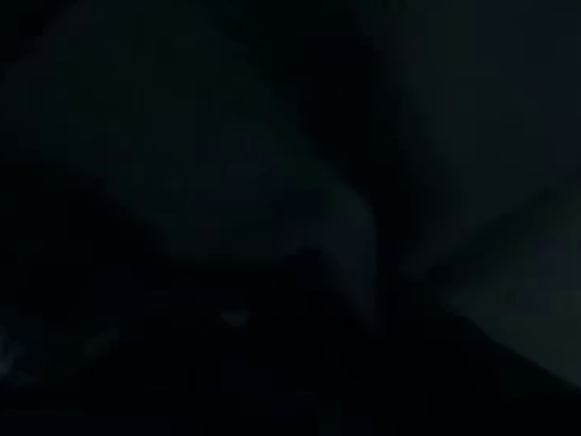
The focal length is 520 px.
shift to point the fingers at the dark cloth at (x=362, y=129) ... right by 1cm; up by 2cm
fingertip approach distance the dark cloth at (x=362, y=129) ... 6cm
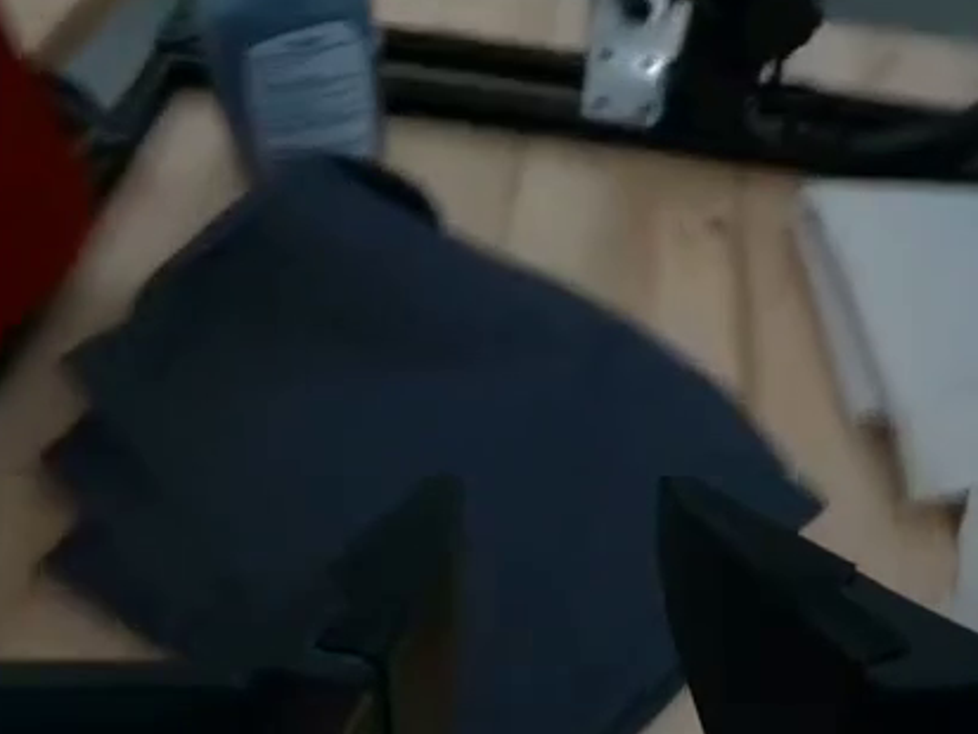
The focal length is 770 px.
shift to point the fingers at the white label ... left by 11cm; up by 5cm
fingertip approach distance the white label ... 34cm
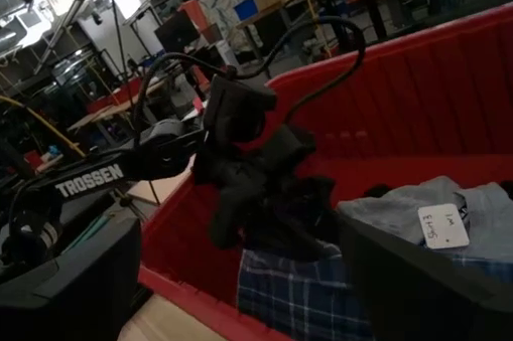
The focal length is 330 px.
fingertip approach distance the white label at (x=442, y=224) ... 21cm
